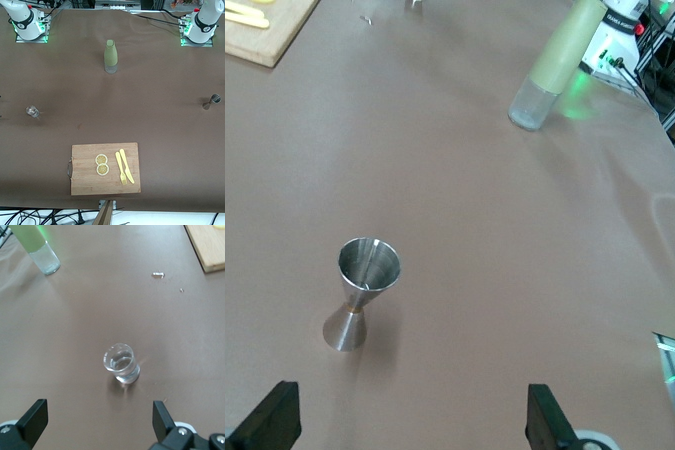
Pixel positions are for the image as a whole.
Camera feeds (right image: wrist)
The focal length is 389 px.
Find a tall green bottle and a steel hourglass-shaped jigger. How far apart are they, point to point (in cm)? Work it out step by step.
Tall green bottle: pixel (558, 61), depth ≈ 65.7 cm
Steel hourglass-shaped jigger: pixel (364, 301), depth ≈ 29.7 cm
Gap across the image ≈ 44.1 cm
Depth gap = 65.7 − 29.7 = 36.0 cm
Total distance = √(gap across the image² + depth gap²) = √(44.1² + 36.0²) = 56.9 cm
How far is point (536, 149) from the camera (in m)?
0.71
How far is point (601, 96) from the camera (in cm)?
102.0
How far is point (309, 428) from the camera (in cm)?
30.6
